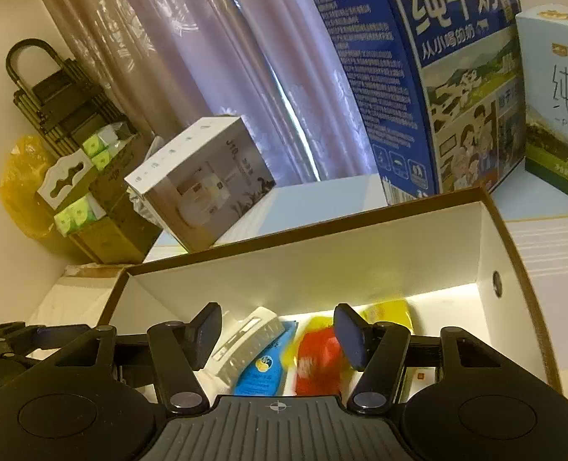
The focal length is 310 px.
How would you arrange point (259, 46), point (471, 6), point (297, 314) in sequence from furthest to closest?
point (259, 46), point (297, 314), point (471, 6)

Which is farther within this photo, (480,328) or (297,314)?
(297,314)

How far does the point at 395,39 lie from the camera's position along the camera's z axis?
183 millimetres

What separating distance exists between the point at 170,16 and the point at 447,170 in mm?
1383

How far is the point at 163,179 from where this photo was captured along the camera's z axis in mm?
398

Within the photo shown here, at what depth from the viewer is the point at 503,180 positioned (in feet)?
1.066

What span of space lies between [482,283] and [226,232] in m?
0.370

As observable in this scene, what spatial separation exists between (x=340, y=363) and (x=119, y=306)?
227mm

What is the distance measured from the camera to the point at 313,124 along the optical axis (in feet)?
4.348

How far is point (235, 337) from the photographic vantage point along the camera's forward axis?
0.962 feet

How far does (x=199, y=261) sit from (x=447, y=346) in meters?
0.236

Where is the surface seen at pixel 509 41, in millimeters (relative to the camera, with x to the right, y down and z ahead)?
(239, -201, 220)

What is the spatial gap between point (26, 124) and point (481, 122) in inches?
73.16

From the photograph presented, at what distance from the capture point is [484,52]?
8.43 inches

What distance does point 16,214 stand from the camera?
1.083 metres

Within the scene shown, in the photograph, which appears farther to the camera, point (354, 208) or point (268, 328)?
point (354, 208)

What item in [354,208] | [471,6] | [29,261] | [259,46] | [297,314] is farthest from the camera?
[29,261]

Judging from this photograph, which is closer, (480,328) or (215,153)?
(480,328)

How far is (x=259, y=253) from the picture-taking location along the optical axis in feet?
0.842

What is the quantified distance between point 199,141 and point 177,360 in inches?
16.35

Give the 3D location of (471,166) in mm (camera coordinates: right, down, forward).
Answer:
(193, -67, 276)

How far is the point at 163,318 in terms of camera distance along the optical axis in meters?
0.344

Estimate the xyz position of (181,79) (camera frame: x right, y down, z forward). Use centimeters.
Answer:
(-49.6, -73.8, 134.2)
